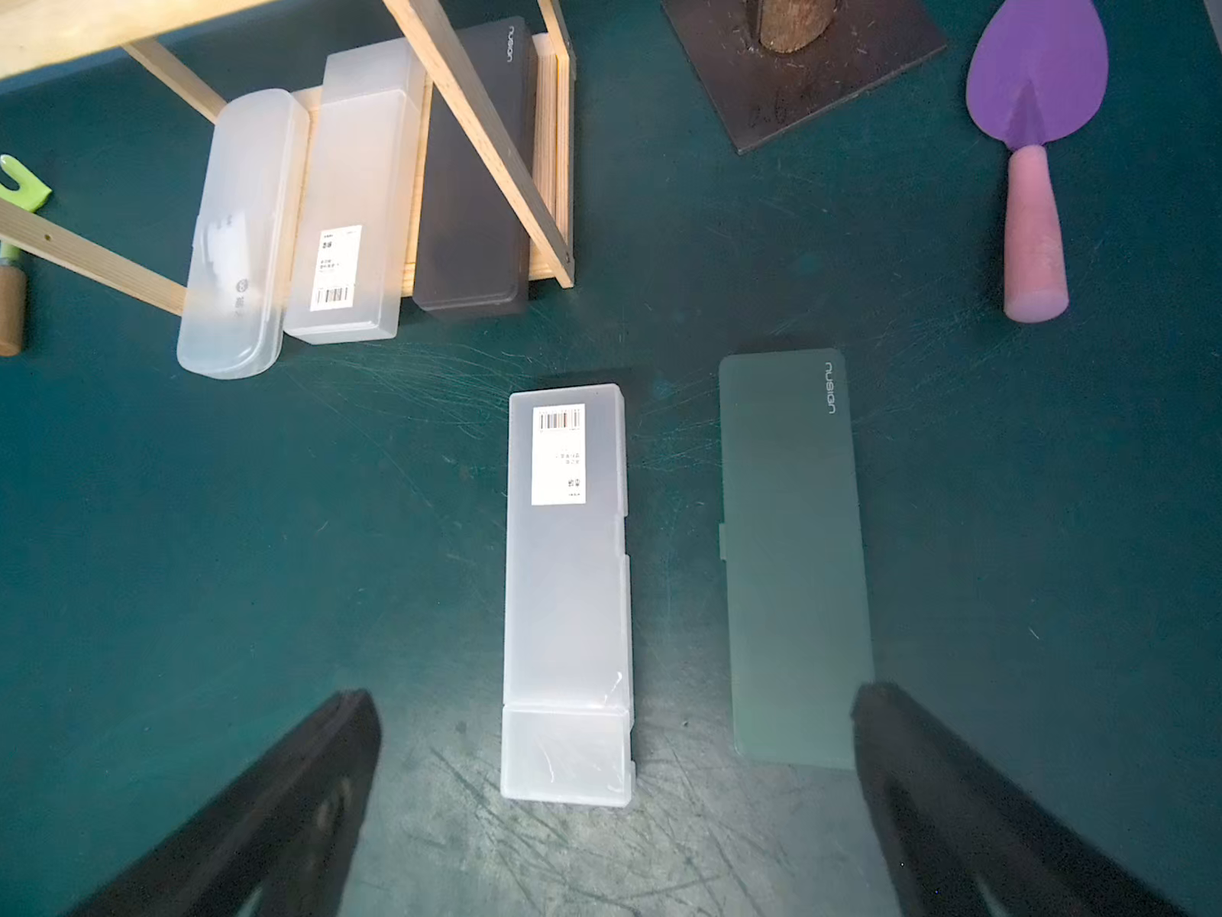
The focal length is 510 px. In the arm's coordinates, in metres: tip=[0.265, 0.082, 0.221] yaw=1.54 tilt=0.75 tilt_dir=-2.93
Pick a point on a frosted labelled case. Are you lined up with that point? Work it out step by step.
Frosted labelled case: pixel (567, 584)
Going straight down, the gripper lands at: (685, 630)
Offset right in the image ≈ -0.066 m
Offset up in the image ≈ 0.023 m
Image right, in the arm's axes = (cos(yaw), sin(yaw)) = (cos(1.54), sin(1.54)) = (0.031, 1.000)
Image up, in the arm's axes = (-sin(yaw), cos(yaw)) = (-1.000, 0.031)
Move = offset right × image right + offset up × image up = -0.066 × (0.031, 1.000) + 0.023 × (-1.000, 0.031) = (-0.025, -0.065) m
New position = tip + move = (0.265, 0.082) + (-0.025, -0.065) = (0.240, 0.017) m
Distance to move = √((-0.025)² + (-0.065)²) = 0.070 m
Lined up (within 0.02 m)? 0.070 ≥ 0.02, so no
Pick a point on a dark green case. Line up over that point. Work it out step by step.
Dark green case: pixel (790, 494)
Going straight down, the gripper lands at: (685, 630)
Offset right in the image ≈ 0.060 m
Offset up in the image ≈ 0.069 m
Image right, in the arm's axes = (cos(yaw), sin(yaw)) = (cos(1.54), sin(1.54)) = (0.031, 1.000)
Image up, in the arm's axes = (-sin(yaw), cos(yaw)) = (-1.000, 0.031)
Move = offset right × image right + offset up × image up = 0.060 × (0.031, 1.000) + 0.069 × (-1.000, 0.031) = (-0.067, 0.062) m
New position = tip + move = (0.265, 0.082) + (-0.067, 0.062) = (0.198, 0.144) m
Distance to move = √((-0.067)² + 0.062²) = 0.091 m
Already lined up (within 0.02 m)? 0.091 ≥ 0.02, so no
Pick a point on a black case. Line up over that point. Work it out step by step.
Black case: pixel (470, 234)
Going straight down, the gripper lands at: (685, 630)
Offset right in the image ≈ -0.129 m
Offset up in the image ≈ 0.226 m
Image right, in the arm's axes = (cos(yaw), sin(yaw)) = (cos(1.54), sin(1.54)) = (0.031, 1.000)
Image up, in the arm's axes = (-sin(yaw), cos(yaw)) = (-1.000, 0.031)
Move = offset right × image right + offset up × image up = -0.129 × (0.031, 1.000) + 0.226 × (-1.000, 0.031) = (-0.230, -0.122) m
New position = tip + move = (0.265, 0.082) + (-0.230, -0.122) = (0.035, -0.040) m
Distance to move = √((-0.230)² + (-0.122)²) = 0.260 m
Already lined up (within 0.02 m)? 0.260 ≥ 0.02, so no
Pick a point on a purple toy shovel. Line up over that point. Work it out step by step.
Purple toy shovel: pixel (1040, 62)
Going straight down, the gripper lands at: (685, 630)
Offset right in the image ≈ 0.225 m
Offset up in the image ≈ 0.313 m
Image right, in the arm's axes = (cos(yaw), sin(yaw)) = (cos(1.54), sin(1.54)) = (0.031, 1.000)
Image up, in the arm's axes = (-sin(yaw), cos(yaw)) = (-1.000, 0.031)
Move = offset right × image right + offset up × image up = 0.225 × (0.031, 1.000) + 0.313 × (-1.000, 0.031) = (-0.306, 0.235) m
New position = tip + move = (0.265, 0.082) + (-0.306, 0.235) = (-0.041, 0.317) m
Distance to move = √((-0.306)² + 0.235²) = 0.386 m
Already lined up (within 0.02 m)? 0.386 ≥ 0.02, so no
